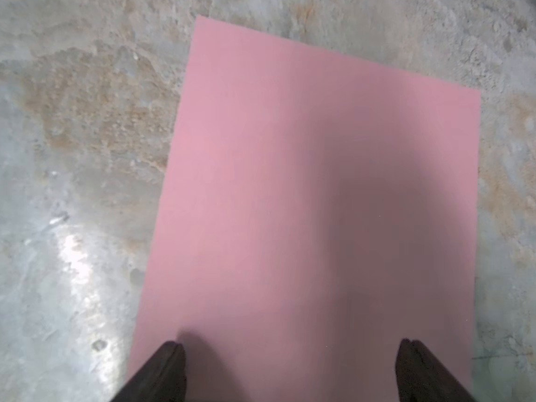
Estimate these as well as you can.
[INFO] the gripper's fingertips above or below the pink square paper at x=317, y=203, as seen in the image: Below
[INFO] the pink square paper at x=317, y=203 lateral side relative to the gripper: Right
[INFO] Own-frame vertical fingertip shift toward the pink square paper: Up
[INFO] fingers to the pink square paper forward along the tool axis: 1.6 inches
